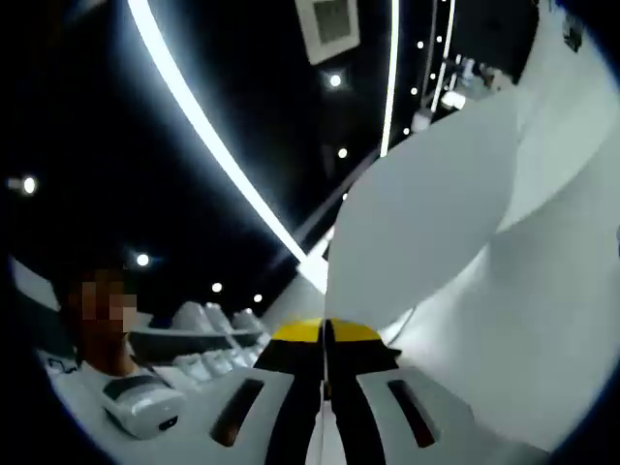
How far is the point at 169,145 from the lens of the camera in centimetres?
158.1

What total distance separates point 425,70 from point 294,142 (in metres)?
4.906

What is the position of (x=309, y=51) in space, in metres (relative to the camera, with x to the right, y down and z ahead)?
(-0.148, -1.942, 1.690)

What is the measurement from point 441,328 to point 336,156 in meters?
4.154

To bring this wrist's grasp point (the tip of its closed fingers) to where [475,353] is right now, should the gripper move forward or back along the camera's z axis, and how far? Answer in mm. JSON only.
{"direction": "back", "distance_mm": 23}

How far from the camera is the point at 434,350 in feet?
0.579

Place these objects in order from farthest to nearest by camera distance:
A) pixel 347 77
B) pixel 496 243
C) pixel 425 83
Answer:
pixel 425 83, pixel 347 77, pixel 496 243

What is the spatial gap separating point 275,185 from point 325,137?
4.082 feet

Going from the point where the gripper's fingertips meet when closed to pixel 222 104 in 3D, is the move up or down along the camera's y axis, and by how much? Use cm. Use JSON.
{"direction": "up", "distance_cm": 135.5}

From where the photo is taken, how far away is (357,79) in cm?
298.3

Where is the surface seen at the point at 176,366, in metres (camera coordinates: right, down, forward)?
(-1.266, 1.227, 1.117)

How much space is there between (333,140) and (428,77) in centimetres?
409.3

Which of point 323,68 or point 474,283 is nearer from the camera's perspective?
point 474,283

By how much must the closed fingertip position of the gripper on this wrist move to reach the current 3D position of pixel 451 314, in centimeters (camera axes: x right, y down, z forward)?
(15.1, 5.6, 7.6)

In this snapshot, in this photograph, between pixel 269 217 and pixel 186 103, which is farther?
pixel 269 217

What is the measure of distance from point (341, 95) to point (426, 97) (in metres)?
3.901

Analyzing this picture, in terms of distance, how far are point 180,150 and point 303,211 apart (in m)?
2.934

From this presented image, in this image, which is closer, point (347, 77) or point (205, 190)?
point (205, 190)

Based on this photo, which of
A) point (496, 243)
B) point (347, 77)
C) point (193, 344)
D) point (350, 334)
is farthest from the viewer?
point (347, 77)

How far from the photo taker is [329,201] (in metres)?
4.776

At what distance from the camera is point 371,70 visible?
304.0 centimetres

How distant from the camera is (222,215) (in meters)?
2.745

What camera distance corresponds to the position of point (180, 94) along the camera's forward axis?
107.1 cm

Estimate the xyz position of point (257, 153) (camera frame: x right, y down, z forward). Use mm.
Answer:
(-886, -973, 2570)

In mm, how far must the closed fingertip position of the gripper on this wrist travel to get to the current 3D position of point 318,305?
4783

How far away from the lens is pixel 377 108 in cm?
401.3

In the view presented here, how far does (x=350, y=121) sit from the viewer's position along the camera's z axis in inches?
143.17
